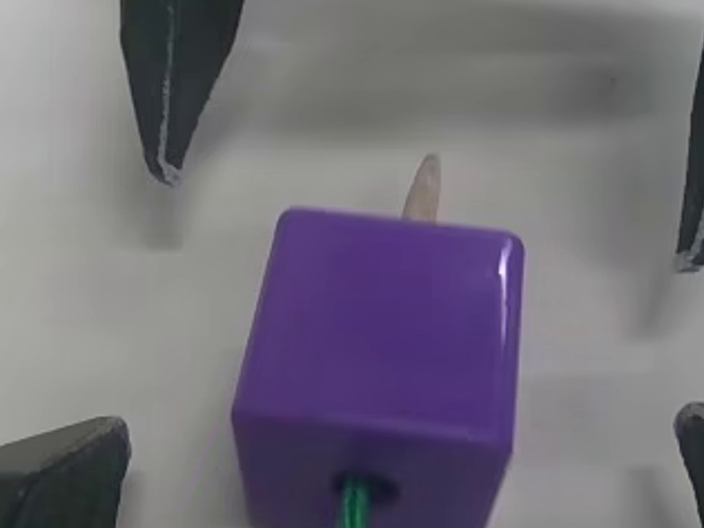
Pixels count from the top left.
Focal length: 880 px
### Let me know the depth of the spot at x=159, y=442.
approximately 4.4 in

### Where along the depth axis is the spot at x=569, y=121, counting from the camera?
approximately 6.1 in

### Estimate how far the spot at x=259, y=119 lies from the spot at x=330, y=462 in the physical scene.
approximately 3.1 in

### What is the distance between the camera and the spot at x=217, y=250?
approximately 5.2 in

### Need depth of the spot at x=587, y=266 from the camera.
approximately 5.2 in

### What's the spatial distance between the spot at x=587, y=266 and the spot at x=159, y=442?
approximately 2.6 in

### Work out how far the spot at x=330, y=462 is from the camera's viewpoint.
approximately 3.6 in

